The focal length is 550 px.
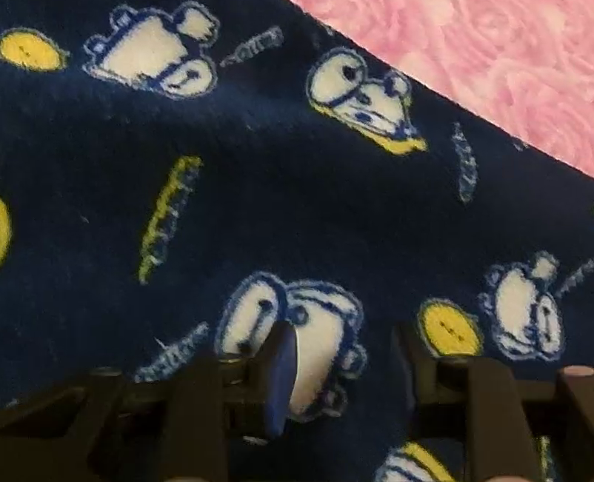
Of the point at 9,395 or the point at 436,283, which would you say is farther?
the point at 436,283

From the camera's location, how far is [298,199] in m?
0.21

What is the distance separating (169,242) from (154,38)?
3.30 inches

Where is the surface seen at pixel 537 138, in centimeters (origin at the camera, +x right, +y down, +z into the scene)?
(15.4, -6.5, 32.8)

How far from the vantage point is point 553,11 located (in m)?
0.40

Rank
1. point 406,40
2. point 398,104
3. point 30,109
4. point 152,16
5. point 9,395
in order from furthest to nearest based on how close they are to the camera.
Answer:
point 406,40 > point 398,104 > point 152,16 > point 30,109 > point 9,395

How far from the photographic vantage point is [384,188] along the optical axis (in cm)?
22.1

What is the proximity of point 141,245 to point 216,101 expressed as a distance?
0.06 m

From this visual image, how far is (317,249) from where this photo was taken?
0.21 meters

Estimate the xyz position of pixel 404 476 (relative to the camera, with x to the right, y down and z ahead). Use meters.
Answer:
(0.038, 0.089, 0.193)

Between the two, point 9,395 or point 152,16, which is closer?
point 9,395

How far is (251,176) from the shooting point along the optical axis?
20.2 centimetres

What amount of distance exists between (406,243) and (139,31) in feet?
0.46

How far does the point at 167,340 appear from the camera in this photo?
0.17 metres

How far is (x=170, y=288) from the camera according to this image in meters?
0.18

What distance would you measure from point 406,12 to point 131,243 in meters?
0.23

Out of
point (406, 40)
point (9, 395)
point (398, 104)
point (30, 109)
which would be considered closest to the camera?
point (9, 395)

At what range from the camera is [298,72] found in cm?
22.7

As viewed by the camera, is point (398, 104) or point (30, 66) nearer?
point (30, 66)

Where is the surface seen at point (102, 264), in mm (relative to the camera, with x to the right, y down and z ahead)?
(-64, 8, 174)

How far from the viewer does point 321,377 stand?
7.58 inches

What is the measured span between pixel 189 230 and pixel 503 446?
0.14 m

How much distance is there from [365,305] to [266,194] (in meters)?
0.06
